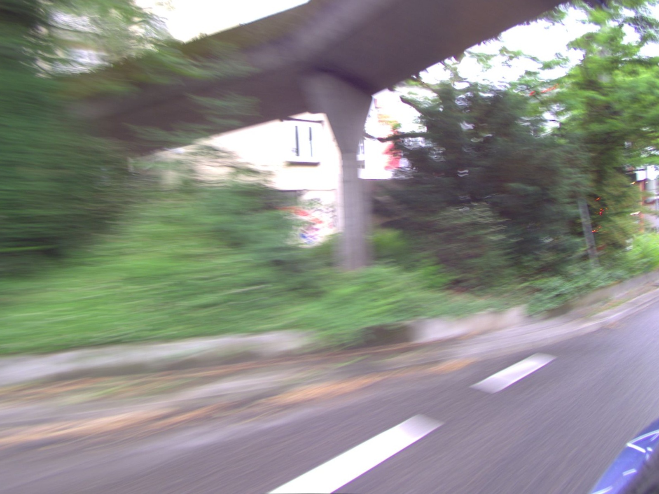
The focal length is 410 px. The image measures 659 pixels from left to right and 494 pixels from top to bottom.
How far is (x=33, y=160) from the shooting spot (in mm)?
4204

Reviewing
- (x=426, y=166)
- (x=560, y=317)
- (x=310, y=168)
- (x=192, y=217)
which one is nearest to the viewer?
(x=192, y=217)

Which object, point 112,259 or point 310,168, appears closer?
point 112,259

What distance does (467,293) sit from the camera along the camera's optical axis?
311 inches

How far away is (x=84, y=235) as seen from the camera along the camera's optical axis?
6.10 m

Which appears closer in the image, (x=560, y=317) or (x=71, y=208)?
(x=71, y=208)

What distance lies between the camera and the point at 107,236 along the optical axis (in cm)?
538

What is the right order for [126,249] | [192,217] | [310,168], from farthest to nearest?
[310,168], [192,217], [126,249]

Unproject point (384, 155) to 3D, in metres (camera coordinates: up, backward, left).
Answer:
(2.08, -9.71, -1.28)

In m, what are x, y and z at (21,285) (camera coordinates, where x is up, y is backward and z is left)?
(-0.41, -4.39, 3.41)

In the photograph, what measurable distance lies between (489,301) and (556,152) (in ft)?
11.3

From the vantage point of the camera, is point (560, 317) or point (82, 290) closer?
point (82, 290)

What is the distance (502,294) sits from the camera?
782cm

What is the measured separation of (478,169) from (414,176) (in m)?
1.33

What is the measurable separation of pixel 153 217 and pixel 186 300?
5.01 feet

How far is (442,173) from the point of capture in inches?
377

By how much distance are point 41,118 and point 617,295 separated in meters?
11.4

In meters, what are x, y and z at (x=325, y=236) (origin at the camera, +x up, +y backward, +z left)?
(0.25, -10.07, 0.11)

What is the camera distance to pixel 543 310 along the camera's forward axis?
288 inches

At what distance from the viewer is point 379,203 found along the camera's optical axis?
31.8ft

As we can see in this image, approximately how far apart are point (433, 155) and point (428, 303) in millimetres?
5139

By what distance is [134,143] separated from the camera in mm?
10550

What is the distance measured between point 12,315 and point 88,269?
1.30m
